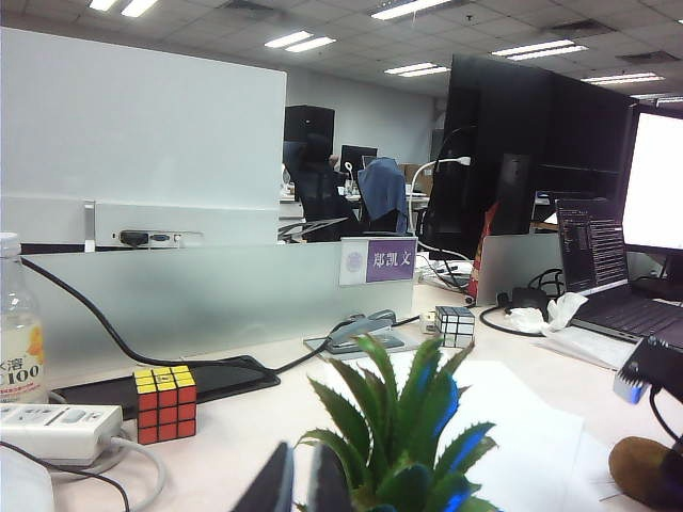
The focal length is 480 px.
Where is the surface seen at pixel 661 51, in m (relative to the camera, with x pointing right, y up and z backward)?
(3.510, 2.327, -5.479)

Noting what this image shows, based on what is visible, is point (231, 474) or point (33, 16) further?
point (33, 16)

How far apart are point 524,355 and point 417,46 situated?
18.813ft

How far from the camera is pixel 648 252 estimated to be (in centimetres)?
129.6

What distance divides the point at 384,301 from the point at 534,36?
5.435 m

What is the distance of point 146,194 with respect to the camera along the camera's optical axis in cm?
80.9

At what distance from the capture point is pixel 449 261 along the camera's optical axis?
1312mm

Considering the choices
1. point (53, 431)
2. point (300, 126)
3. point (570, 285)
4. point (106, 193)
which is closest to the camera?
point (53, 431)

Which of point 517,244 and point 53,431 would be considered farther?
point 517,244

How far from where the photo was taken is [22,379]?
50.8 centimetres

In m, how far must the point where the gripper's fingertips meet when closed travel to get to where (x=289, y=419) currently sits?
0.496

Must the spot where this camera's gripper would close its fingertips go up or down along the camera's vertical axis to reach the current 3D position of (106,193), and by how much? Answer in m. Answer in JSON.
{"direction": "up", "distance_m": 0.141}

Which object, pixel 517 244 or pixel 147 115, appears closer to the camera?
pixel 147 115

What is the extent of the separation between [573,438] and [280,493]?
1.874 ft

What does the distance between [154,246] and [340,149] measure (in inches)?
207.75

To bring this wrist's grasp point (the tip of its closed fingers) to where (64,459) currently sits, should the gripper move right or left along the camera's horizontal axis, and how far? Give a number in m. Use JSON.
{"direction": "left", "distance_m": 0.248}

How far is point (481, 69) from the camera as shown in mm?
1180

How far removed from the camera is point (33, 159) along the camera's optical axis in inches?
29.10

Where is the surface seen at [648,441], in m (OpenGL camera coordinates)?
(0.286, -0.177, -0.467)

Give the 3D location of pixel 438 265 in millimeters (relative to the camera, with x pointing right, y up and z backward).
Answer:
(244, -22, -1350)

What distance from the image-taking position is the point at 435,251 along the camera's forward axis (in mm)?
1288

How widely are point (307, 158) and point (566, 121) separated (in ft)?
4.977

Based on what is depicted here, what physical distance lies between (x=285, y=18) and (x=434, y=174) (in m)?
4.748

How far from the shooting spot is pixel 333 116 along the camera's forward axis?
608.9cm

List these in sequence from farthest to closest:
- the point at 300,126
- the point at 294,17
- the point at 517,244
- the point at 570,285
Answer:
the point at 300,126, the point at 294,17, the point at 517,244, the point at 570,285

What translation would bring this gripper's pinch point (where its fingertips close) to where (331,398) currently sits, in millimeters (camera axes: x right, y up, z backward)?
(1, -23, -113)

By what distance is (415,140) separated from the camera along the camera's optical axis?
6042mm
